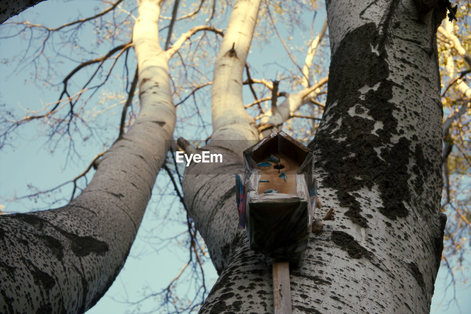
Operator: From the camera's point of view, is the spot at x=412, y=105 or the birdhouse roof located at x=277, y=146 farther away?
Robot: The spot at x=412, y=105
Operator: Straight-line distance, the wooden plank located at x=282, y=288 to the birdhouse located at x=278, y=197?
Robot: Roughly 0.7 feet
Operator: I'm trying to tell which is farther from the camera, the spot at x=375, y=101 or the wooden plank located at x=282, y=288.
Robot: The spot at x=375, y=101
